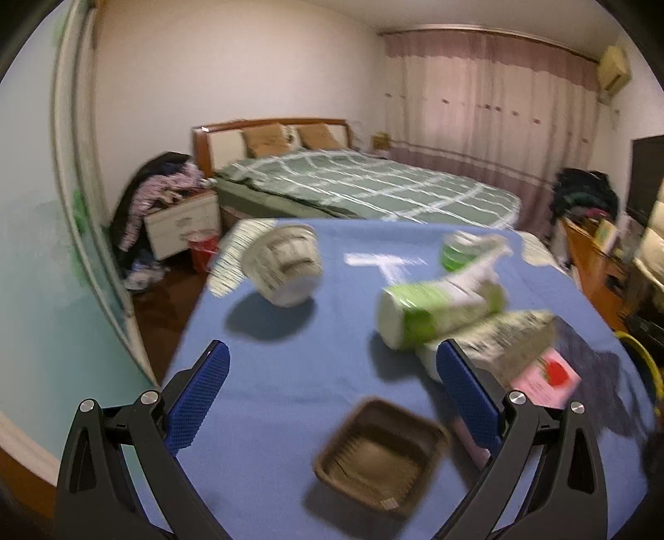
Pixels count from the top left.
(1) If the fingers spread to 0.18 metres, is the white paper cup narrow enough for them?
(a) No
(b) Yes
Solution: b
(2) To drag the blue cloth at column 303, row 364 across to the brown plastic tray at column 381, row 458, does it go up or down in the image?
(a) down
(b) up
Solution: a
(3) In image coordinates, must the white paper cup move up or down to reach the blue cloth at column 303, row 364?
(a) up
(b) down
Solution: b
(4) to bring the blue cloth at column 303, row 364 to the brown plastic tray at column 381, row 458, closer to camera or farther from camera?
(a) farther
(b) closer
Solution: b
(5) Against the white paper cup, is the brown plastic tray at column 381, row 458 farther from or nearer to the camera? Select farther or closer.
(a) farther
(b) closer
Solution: b
